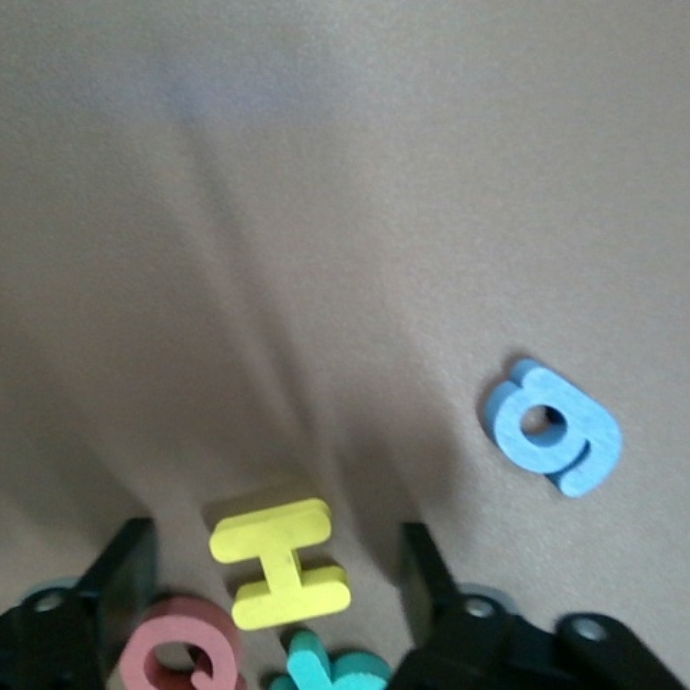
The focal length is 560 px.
A person stands across from the camera looking straight at it. To that person, is the teal letter at 329,670 on the left or right side of the red letter at 184,654? Format: JSON -> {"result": "left"}
Horizontally in the camera view, the space between the red letter at 184,654 and the teal letter at 329,670 lies on which side of the teal letter at 329,670, left or right? Format: JSON -> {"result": "left"}
